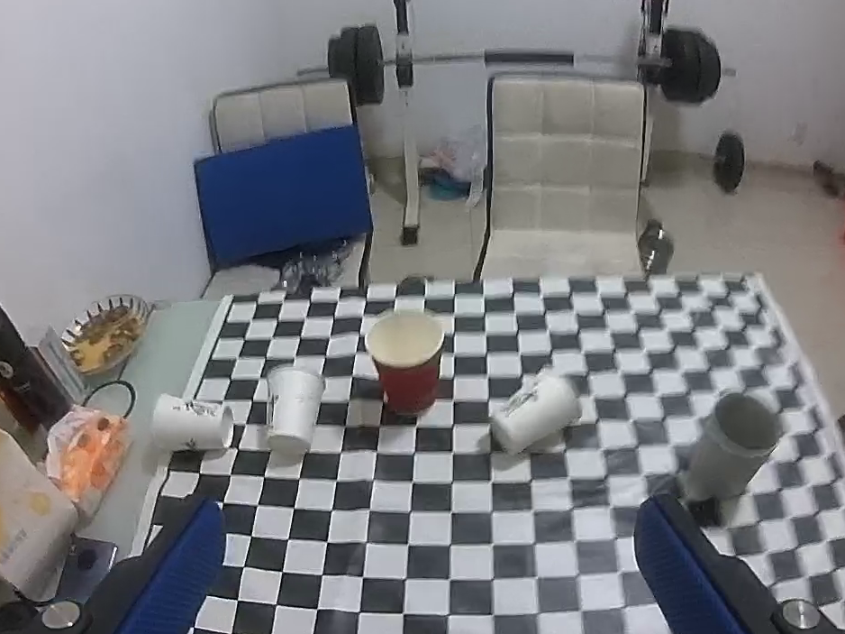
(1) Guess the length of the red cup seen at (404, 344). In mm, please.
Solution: I'd guess 119 millimetres.
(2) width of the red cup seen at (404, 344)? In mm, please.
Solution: It measures about 74 millimetres.
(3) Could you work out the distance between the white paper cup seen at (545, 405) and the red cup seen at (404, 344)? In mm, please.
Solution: Approximately 166 millimetres.
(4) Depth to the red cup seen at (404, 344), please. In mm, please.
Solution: That's 605 millimetres.
